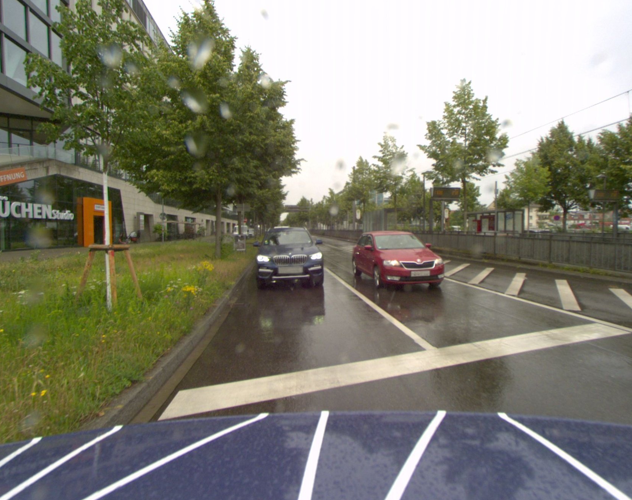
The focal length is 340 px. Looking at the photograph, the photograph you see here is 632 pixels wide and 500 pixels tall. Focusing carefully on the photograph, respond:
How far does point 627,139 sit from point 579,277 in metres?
27.8

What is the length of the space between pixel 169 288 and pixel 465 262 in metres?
12.0

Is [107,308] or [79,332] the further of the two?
[107,308]

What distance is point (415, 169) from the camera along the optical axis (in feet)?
82.2

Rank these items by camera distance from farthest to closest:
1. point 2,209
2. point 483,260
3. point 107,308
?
point 2,209, point 483,260, point 107,308

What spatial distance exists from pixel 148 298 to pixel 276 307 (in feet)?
8.63

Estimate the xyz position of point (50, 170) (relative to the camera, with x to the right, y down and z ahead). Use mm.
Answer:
(-18358, -5571, 24409)

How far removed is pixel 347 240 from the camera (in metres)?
39.7

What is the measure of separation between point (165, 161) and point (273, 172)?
1023 centimetres

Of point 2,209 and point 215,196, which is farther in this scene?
point 2,209

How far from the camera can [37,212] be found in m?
23.1

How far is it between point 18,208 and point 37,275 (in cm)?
1670

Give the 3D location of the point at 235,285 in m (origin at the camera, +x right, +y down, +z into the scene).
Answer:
(-2.39, 1.04, 10.49)

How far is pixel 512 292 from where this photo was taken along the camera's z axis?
8.34 metres

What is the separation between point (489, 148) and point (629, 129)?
24.3 metres

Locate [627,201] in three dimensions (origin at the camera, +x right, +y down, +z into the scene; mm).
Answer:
(28501, -4458, 30517)

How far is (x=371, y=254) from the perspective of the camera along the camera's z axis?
9542 millimetres

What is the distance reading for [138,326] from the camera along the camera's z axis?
4820 millimetres

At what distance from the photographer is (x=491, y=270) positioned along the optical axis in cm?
1263

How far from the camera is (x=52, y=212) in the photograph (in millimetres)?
24481

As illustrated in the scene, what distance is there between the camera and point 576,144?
36.1 meters

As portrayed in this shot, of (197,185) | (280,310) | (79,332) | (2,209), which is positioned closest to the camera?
(79,332)

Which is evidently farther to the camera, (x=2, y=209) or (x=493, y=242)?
(x=2, y=209)
